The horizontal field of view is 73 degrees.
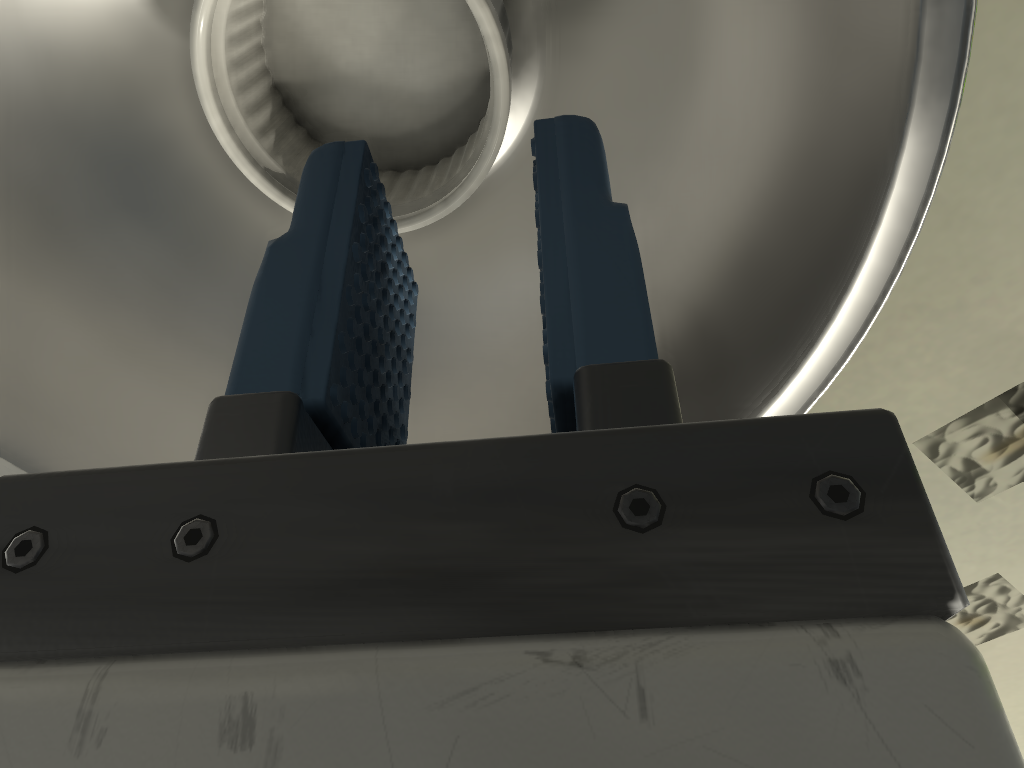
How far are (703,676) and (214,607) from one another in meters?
0.043

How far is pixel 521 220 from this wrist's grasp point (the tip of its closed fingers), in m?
0.128

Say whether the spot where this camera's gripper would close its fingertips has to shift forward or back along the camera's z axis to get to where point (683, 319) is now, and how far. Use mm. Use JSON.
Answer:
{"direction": "forward", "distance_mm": 76}

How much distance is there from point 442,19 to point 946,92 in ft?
0.499

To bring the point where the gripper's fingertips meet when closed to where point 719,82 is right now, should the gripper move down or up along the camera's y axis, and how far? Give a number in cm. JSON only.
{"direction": "up", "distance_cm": 5.0}

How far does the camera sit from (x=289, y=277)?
3.75 inches

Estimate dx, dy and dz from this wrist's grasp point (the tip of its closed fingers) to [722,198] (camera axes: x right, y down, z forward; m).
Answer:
(0.067, -0.021, 0.065)

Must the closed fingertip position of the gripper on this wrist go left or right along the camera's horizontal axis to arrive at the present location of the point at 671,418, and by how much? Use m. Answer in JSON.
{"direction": "right", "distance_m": 0.025}

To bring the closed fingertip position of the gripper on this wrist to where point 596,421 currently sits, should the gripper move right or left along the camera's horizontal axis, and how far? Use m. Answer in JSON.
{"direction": "right", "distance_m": 0.017}

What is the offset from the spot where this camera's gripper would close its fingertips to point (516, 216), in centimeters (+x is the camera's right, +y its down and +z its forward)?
(1.0, -3.0, 12.5)

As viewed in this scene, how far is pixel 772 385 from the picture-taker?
164 millimetres

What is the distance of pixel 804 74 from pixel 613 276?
0.328 feet

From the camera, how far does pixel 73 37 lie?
208mm

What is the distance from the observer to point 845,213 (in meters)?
0.143

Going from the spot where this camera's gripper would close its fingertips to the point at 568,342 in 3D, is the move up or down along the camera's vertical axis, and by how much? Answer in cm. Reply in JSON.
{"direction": "down", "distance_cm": 2.6}

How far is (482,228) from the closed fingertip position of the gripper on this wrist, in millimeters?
134

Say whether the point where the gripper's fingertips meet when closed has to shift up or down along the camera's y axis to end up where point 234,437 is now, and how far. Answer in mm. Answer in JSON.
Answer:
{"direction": "down", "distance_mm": 37}

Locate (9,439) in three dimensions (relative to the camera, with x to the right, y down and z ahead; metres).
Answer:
(-0.145, 0.016, 0.198)

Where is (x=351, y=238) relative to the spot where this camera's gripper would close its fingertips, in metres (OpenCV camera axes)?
(-0.015, 0.010, -0.027)

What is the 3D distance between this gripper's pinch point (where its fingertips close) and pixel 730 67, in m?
0.098
